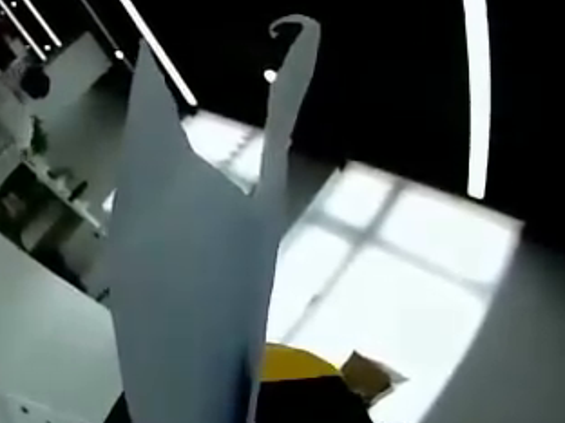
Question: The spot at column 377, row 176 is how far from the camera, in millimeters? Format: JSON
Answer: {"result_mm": 3313}

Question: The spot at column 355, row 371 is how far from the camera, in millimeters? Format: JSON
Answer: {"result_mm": 1614}

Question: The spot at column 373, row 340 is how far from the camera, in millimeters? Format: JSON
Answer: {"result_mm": 2499}

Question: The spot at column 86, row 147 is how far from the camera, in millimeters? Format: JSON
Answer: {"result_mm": 5379}

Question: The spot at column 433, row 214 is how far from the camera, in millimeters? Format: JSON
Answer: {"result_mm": 2911}

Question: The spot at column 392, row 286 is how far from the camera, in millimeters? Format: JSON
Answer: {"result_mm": 2694}

